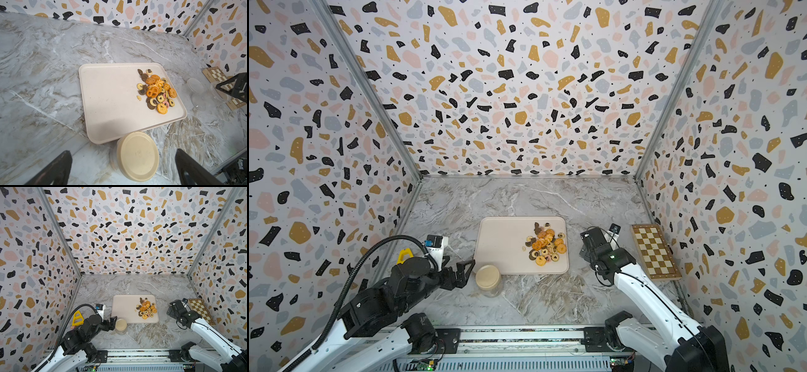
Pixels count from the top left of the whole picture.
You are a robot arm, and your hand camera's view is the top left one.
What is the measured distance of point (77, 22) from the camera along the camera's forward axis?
1.638 feet

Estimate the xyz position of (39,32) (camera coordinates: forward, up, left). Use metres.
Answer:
(0.406, 0.214, 0.322)

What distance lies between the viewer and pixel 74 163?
0.803 feet

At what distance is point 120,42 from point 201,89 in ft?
1.49

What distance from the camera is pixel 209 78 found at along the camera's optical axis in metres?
0.57

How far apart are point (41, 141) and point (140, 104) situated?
296 millimetres

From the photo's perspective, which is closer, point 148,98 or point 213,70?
point 148,98

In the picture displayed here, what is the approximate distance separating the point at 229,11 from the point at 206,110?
0.57m

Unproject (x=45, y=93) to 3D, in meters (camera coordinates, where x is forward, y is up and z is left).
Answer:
(0.303, -0.004, 0.227)

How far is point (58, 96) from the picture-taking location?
0.31 meters

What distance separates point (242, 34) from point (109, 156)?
2.807 feet

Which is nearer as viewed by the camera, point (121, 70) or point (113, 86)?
point (113, 86)

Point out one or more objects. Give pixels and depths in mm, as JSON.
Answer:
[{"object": "beige-capped jar", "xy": [137, 155], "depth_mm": 189}]

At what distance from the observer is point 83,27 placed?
0.49 meters

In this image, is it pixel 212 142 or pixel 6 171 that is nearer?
pixel 6 171

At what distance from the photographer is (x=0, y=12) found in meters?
0.40

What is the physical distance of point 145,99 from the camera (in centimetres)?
38.9

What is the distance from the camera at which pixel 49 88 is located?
1.029 ft
